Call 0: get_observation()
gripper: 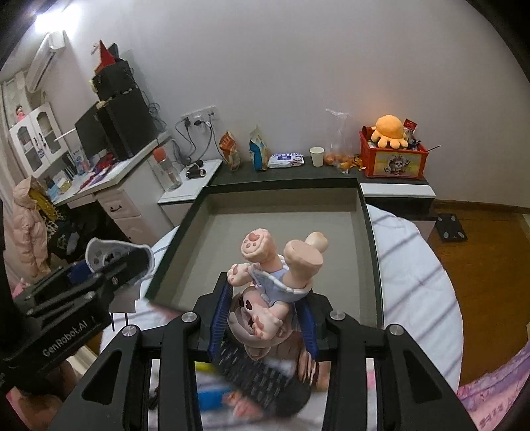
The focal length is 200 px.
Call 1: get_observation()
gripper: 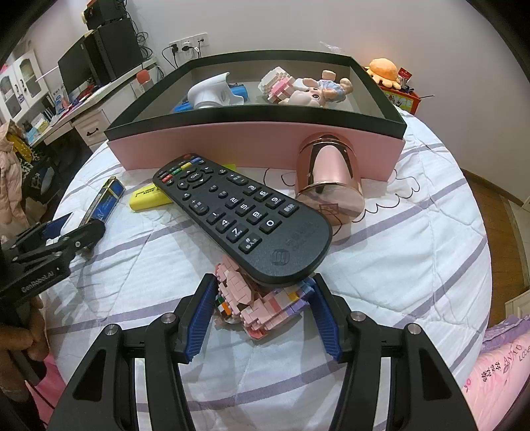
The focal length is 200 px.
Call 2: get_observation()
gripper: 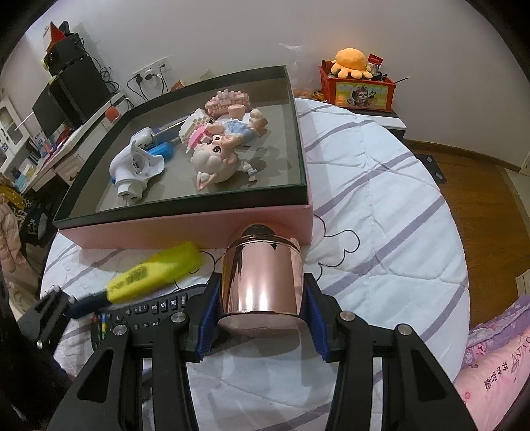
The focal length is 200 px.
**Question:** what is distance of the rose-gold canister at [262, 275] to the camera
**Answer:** About 9.0 cm.

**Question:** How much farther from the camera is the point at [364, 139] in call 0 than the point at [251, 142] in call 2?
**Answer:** 62.1 cm.

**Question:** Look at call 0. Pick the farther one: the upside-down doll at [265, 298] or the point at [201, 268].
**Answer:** The point at [201, 268].

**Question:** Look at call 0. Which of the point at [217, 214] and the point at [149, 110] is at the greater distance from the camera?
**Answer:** The point at [149, 110].

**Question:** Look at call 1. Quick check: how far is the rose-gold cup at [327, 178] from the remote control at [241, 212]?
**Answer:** About 5.2 cm.

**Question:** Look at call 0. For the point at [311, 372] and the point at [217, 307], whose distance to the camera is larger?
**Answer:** The point at [311, 372].

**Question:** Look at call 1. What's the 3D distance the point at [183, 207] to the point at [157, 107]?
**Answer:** About 21.0 cm.

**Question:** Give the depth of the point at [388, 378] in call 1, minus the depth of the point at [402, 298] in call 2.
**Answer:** -2.8 cm.

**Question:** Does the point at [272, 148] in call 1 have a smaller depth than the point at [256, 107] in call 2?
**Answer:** Yes.

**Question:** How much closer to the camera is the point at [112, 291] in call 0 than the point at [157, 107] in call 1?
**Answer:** 12.4 cm.

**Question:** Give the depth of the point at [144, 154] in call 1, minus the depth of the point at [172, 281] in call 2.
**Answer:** 3.0 cm.

